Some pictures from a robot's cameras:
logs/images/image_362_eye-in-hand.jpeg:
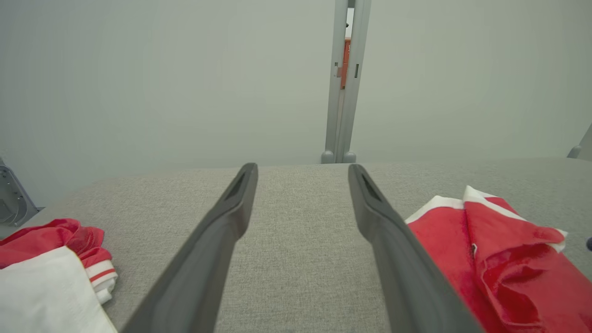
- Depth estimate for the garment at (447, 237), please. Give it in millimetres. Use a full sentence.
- The camera's distance to the garment at (447, 237) comes out to 183 mm.
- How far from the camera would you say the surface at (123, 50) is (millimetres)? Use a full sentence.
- From the look of it, the surface at (123, 50) is 535 mm from the camera.
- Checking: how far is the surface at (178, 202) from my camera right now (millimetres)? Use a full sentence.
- The depth of the surface at (178, 202) is 298 mm.
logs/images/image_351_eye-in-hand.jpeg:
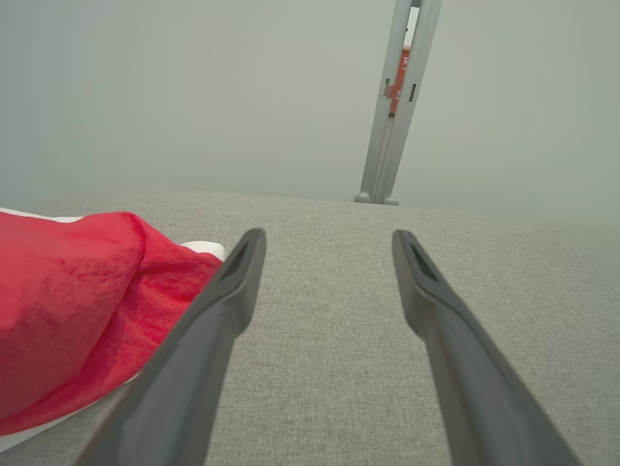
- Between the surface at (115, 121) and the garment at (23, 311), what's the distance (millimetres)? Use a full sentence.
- As the crow flies, the surface at (115, 121) to the garment at (23, 311) is 660 mm.
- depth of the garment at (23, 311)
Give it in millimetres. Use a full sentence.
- Seen from the camera, the garment at (23, 311) lies at a depth of 135 mm.
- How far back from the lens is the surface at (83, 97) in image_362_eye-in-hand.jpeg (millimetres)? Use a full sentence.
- From the lens, the surface at (83, 97) in image_362_eye-in-hand.jpeg is about 575 mm away.
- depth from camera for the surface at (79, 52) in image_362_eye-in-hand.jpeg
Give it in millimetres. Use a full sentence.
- The surface at (79, 52) in image_362_eye-in-hand.jpeg appears at a camera distance of 526 mm.
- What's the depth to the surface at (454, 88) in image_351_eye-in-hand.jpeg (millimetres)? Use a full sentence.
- The surface at (454, 88) in image_351_eye-in-hand.jpeg has a depth from the camera of 631 mm.
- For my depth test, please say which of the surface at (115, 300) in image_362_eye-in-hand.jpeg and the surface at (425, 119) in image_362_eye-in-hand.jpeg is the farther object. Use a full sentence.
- For the surface at (115, 300) in image_362_eye-in-hand.jpeg versus the surface at (425, 119) in image_362_eye-in-hand.jpeg, the deeper object is the surface at (425, 119) in image_362_eye-in-hand.jpeg.
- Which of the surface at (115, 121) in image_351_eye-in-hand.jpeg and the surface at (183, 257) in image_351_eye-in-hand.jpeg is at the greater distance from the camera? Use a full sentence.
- In terms of distance to the camera, between the surface at (115, 121) in image_351_eye-in-hand.jpeg and the surface at (183, 257) in image_351_eye-in-hand.jpeg the larger belongs to the surface at (115, 121) in image_351_eye-in-hand.jpeg.
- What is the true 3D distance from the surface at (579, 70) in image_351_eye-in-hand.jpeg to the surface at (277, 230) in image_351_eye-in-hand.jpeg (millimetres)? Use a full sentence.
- Measured point to point, the surface at (579, 70) in image_351_eye-in-hand.jpeg and the surface at (277, 230) in image_351_eye-in-hand.jpeg are 727 mm apart.
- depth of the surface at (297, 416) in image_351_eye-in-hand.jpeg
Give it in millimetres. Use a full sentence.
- The camera sees the surface at (297, 416) in image_351_eye-in-hand.jpeg at a depth of 196 mm.
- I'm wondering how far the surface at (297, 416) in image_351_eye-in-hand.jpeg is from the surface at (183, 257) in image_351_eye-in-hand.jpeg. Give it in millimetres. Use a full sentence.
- The Euclidean distance from the surface at (183, 257) in image_351_eye-in-hand.jpeg to the surface at (297, 416) in image_351_eye-in-hand.jpeg measures 129 mm.
